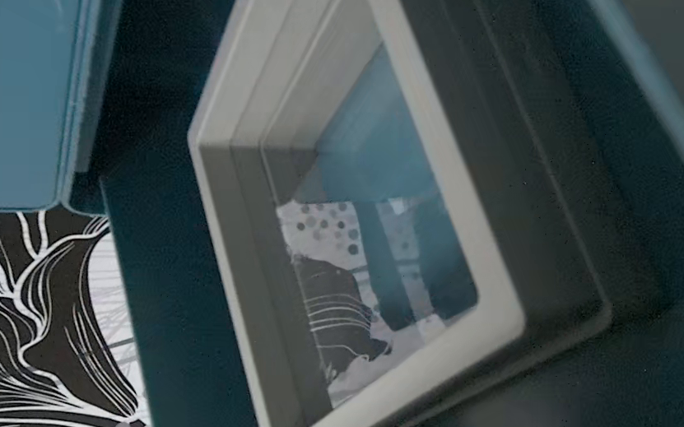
| the spot at pixel (151, 337) depth from viewpoint | 207 millimetres |
| depth at the spot at pixel (244, 266) | 184 millimetres |
| range to the spot at pixel (205, 182) | 196 millimetres |
| the spot at pixel (11, 353) or the spot at pixel (270, 382) farther away | the spot at pixel (11, 353) |
| depth at the spot at pixel (400, 34) | 96 millimetres |
| point-to-point distance the spot at pixel (151, 337)–the spot at pixel (244, 266) | 48 millimetres |
| range to the spot at pixel (61, 135) | 188 millimetres |
